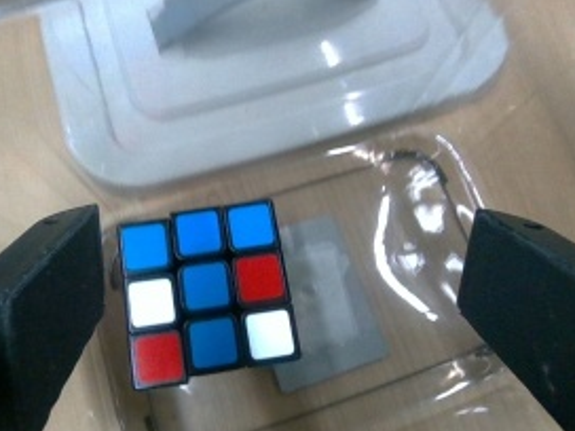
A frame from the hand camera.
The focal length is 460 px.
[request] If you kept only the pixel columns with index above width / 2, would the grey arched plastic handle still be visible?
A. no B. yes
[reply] A. no
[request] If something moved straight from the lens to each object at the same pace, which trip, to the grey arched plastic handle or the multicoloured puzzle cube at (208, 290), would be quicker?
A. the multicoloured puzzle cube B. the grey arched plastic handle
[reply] A. the multicoloured puzzle cube
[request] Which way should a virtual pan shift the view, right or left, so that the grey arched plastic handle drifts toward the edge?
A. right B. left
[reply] A. right
